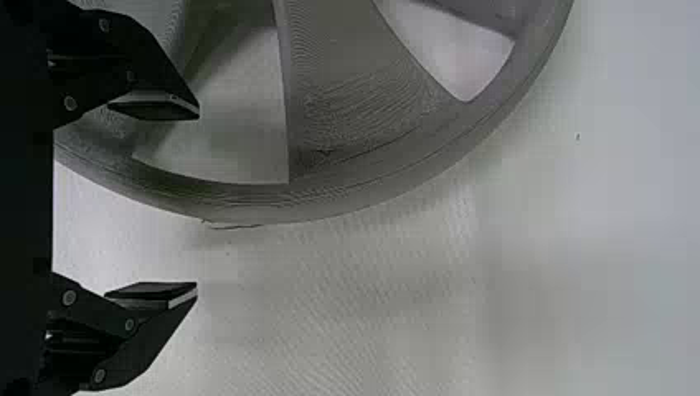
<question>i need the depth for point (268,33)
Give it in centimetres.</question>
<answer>18.9 centimetres</answer>
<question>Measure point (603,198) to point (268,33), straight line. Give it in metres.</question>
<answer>0.203 metres</answer>
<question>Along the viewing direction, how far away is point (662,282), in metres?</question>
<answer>0.192 metres</answer>
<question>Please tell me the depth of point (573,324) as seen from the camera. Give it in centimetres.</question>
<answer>18.7 centimetres</answer>
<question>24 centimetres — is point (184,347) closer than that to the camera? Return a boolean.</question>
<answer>true</answer>
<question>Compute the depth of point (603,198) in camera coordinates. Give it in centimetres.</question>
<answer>19.5 centimetres</answer>
